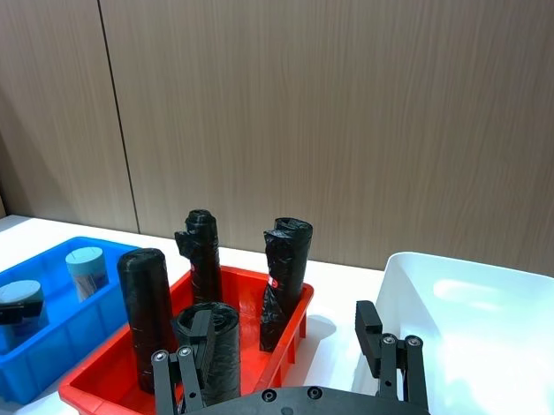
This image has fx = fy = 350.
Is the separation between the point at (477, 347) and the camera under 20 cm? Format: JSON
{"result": false}
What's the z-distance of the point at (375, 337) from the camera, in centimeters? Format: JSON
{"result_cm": 14.1}
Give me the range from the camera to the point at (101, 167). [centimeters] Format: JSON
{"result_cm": 72.3}
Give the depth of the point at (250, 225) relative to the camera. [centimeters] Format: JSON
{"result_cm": 66.9}
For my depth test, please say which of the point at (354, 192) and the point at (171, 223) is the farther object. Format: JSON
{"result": "point at (171, 223)"}
